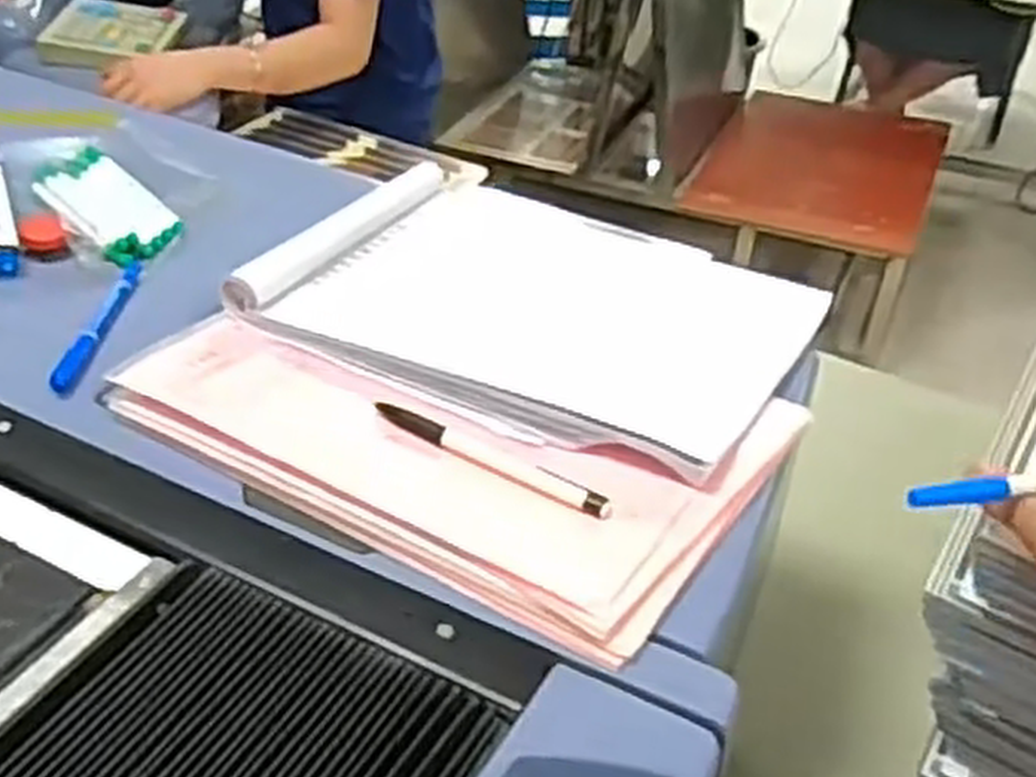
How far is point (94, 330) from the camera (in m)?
0.688
